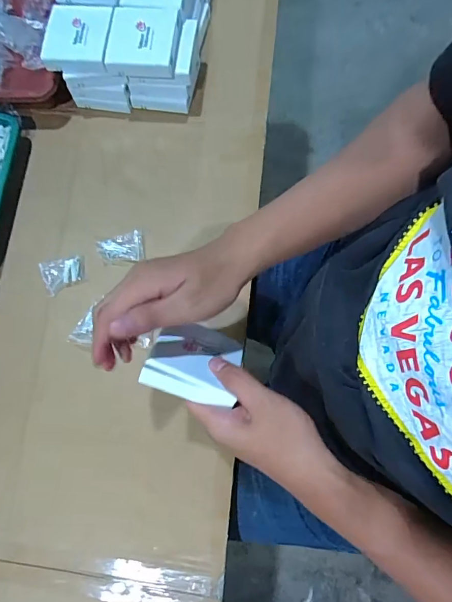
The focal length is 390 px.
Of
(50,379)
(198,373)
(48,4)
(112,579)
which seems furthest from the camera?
(48,4)

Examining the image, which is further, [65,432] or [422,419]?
[65,432]

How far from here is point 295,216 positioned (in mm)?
347

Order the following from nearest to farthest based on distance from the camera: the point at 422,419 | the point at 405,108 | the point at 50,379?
the point at 422,419 → the point at 405,108 → the point at 50,379

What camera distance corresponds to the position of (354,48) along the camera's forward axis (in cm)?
156.4

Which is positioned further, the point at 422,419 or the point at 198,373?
the point at 198,373

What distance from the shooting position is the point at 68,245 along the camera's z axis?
0.528m

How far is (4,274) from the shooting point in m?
0.519

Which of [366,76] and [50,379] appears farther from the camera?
[366,76]

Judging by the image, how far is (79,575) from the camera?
423mm

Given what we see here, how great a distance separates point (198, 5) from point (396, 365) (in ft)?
1.786

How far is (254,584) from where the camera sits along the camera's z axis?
3.369ft

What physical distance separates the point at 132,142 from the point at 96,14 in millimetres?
148

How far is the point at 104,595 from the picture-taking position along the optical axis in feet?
1.371

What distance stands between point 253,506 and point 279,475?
16.8 cm

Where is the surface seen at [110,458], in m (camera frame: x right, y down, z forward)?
(-0.145, 0.198, 0.464)

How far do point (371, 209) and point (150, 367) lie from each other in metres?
0.256

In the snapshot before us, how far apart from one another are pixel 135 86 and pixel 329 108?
52.30 inches

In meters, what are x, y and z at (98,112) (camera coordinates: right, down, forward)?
(-0.186, -0.269, 0.571)

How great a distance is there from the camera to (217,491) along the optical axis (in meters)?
0.444

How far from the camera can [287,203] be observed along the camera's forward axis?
1.159 ft

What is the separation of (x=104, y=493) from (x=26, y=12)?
694 mm

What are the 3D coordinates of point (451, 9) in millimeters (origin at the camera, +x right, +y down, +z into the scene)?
(869, -1121, 1667)
